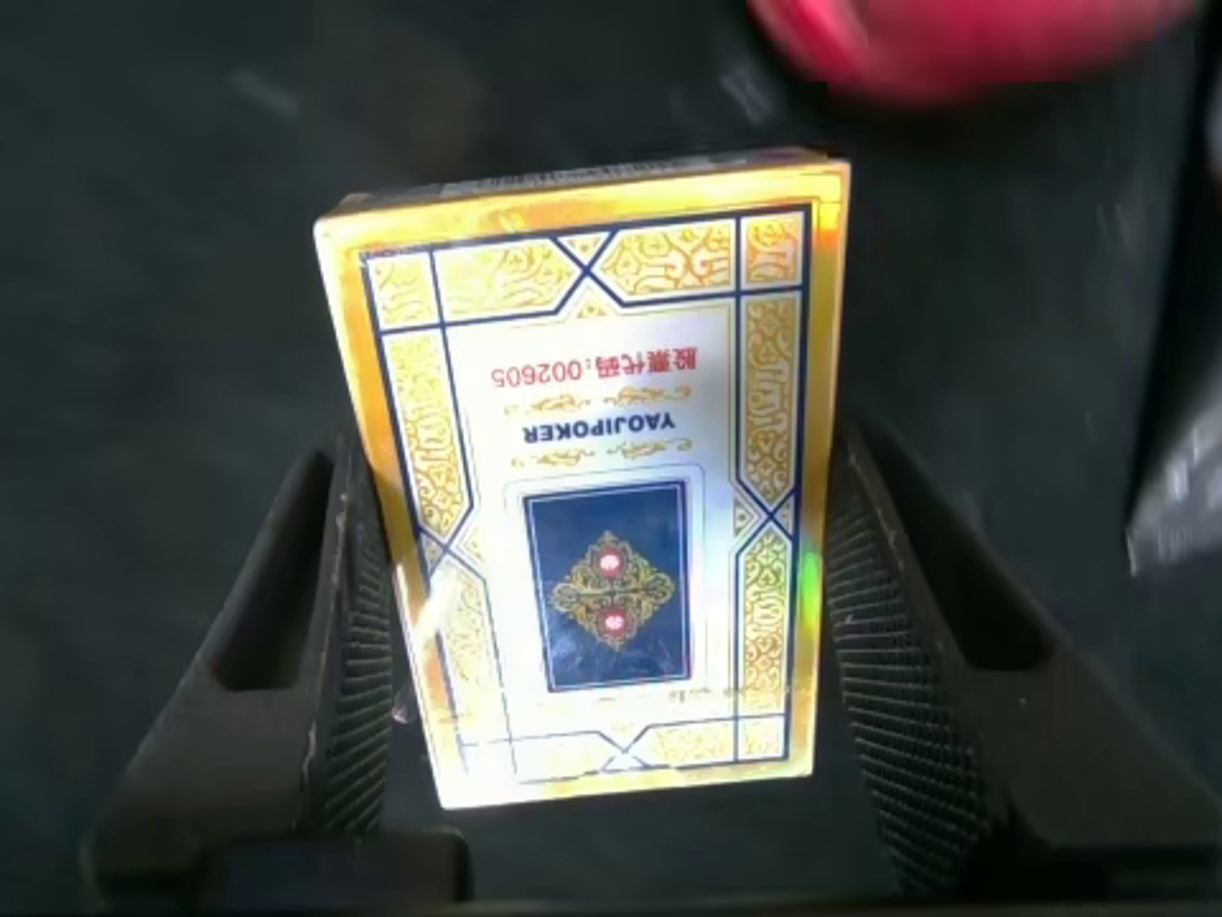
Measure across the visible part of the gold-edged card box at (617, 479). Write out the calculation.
True span ≈ 6.2 cm
Edges: (381, 503), (827, 459)
Span in pixels = √((827 - 381)² + (503 - 459)²) = 448 px
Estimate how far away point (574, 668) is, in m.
0.128
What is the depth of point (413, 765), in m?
0.184
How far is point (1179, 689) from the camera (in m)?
0.188
